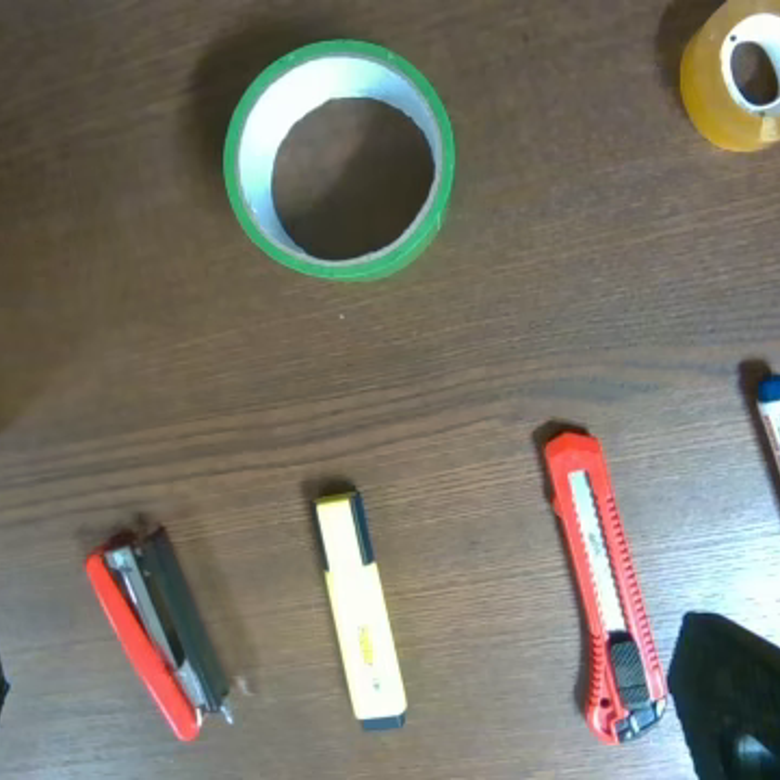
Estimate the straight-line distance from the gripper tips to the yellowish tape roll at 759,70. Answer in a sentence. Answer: The gap between the jaw tips and the yellowish tape roll at 759,70 is about 0.310 m.
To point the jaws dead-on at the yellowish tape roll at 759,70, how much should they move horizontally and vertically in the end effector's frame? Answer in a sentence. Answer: To center the yellowish tape roll at 759,70 on the tool axis, the gripper moves 0.172 m right and 0.071 m up.
